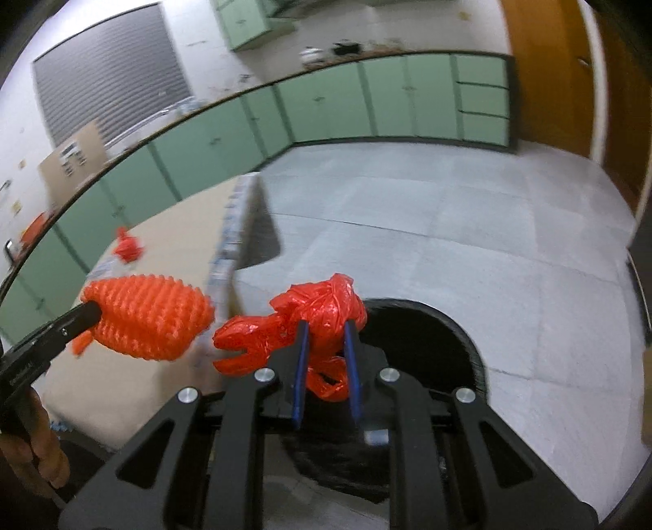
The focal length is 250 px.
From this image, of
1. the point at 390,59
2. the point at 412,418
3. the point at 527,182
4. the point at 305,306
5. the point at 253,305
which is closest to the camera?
the point at 412,418

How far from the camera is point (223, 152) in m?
1.713

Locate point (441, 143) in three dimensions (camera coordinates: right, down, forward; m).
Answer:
(0.868, -0.940, 1.604)

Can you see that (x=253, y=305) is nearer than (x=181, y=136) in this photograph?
Yes

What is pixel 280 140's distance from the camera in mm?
2189

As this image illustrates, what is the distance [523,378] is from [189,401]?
0.747 meters

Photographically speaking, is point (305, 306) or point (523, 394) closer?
point (305, 306)

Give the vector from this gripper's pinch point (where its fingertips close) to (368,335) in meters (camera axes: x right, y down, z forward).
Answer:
(0.076, 0.095, 0.331)

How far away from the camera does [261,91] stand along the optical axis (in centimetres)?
180.8

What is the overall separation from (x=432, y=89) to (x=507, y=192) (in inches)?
36.28

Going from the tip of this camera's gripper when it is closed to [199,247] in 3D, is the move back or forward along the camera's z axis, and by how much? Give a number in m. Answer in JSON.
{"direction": "forward", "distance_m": 0.209}

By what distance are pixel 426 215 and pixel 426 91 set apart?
108.4cm

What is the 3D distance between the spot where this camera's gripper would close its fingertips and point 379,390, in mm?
58

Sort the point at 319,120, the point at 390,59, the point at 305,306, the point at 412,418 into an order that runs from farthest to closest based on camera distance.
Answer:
the point at 319,120 > the point at 390,59 > the point at 305,306 > the point at 412,418

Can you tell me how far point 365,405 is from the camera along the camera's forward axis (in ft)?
0.222

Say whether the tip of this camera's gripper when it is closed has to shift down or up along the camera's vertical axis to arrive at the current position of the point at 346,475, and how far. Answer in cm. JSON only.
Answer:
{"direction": "down", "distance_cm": 26.6}

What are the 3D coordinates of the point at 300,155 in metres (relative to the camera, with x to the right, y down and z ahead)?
(-0.246, -1.012, 2.115)

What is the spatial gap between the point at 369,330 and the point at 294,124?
2.310 metres

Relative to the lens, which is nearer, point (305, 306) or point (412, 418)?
point (412, 418)

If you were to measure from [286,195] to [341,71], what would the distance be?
114.9 cm

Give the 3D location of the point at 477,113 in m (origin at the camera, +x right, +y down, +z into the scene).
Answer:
(1.041, -1.060, 1.261)

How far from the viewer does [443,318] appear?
38.2 cm

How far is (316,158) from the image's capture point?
6.362 feet

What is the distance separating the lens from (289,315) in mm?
124

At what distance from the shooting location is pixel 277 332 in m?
0.126

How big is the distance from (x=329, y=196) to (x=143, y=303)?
52.84 inches

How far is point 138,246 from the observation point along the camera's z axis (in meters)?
0.413
